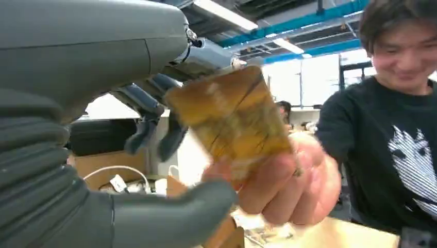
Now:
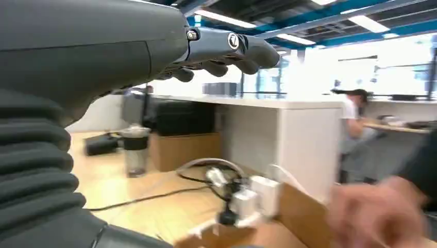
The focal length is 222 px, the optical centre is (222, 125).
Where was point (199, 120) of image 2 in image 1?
[119, 136]
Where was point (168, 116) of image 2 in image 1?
[83, 134]
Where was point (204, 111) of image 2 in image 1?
[124, 127]
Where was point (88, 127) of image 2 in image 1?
out of view
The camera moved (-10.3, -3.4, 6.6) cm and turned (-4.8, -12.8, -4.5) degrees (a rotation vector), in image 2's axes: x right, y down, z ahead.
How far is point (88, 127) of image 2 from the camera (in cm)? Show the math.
Same point in image 1: out of view, so can't triangulate
Depth: about 139.9 cm
